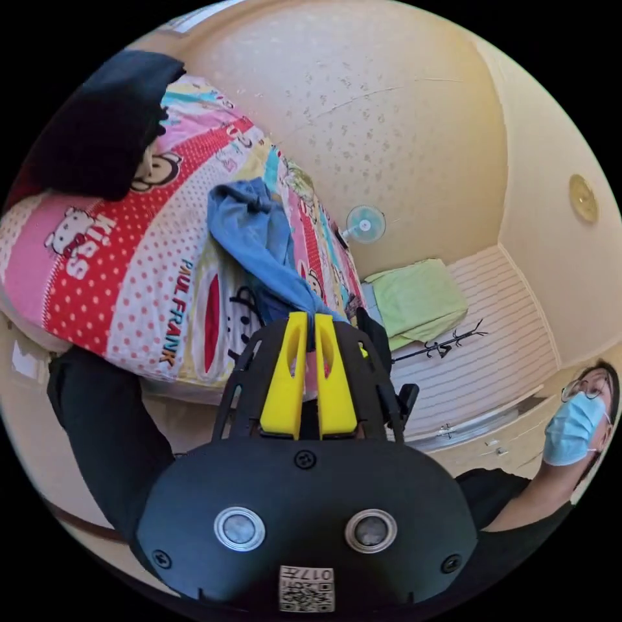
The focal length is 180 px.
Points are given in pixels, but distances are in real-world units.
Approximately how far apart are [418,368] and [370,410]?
2.389 meters

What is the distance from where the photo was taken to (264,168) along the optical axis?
0.674 m

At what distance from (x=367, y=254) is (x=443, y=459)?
6.963ft

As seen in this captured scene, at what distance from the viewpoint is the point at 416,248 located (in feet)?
6.436

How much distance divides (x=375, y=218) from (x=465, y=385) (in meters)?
2.089

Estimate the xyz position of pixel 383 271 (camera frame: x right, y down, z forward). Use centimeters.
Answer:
(93.1, -61.3, 228.3)

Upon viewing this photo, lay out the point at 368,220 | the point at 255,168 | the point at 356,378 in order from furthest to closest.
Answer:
1. the point at 368,220
2. the point at 255,168
3. the point at 356,378

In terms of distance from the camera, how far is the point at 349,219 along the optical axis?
1.438 meters

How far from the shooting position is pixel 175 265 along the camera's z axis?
0.220 meters

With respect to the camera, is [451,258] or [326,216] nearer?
[326,216]

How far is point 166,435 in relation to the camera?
1.503 feet

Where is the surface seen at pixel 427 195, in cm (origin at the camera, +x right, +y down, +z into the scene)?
(111.6, -118.5, 134.5)

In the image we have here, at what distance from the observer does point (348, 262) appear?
1.429 metres

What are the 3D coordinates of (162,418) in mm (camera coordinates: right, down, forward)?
(-560, 372, 475)

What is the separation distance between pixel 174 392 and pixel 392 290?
228.7cm

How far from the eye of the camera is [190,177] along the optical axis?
28.1cm

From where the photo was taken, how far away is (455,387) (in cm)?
168.9

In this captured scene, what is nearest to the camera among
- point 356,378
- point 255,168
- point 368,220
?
point 356,378

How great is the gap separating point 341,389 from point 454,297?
2.462 metres

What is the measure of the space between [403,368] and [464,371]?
792 millimetres

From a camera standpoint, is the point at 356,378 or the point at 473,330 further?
the point at 473,330

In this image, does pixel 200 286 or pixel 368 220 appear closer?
pixel 200 286

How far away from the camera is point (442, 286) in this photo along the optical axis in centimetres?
193.0
